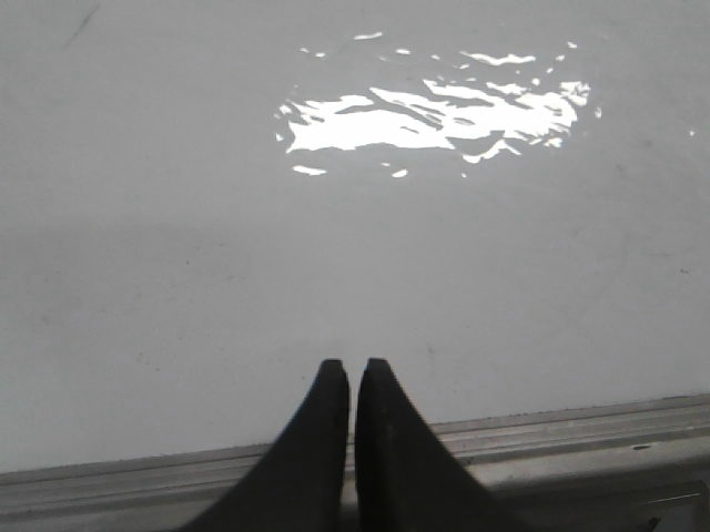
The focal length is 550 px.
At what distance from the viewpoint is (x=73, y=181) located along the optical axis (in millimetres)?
178

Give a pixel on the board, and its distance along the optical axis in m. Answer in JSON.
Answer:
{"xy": [168, 278], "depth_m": 0.176}

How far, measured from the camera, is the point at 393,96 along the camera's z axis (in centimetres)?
19.3

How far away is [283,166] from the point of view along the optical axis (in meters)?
0.185

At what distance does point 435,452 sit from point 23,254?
0.152 m

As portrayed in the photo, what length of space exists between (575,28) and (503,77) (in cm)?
3.4

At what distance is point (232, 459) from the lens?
152 millimetres

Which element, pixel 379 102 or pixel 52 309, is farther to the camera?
pixel 379 102

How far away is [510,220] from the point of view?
0.190 metres

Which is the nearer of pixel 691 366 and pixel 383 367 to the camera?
pixel 383 367

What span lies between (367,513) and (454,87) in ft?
0.490

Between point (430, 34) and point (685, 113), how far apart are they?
97 mm

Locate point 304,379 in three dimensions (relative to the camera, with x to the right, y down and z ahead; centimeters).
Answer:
(-1.6, 4.2, 17.0)

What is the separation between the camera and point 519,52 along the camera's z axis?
0.655 feet

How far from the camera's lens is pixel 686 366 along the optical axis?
183 millimetres

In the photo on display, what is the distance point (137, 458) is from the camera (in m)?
0.151

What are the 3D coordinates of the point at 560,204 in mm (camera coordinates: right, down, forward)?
(72, -14, 192)
